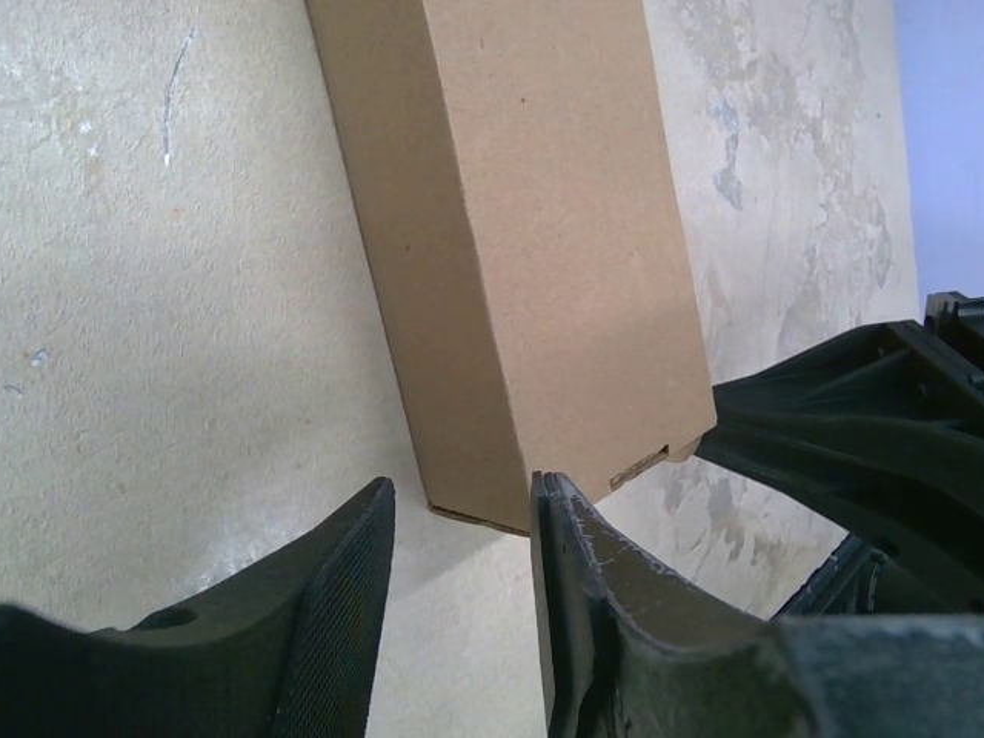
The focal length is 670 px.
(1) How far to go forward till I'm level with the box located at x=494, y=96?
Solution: Around 77 millimeters
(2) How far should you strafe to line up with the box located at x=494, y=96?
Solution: 5 millimeters right
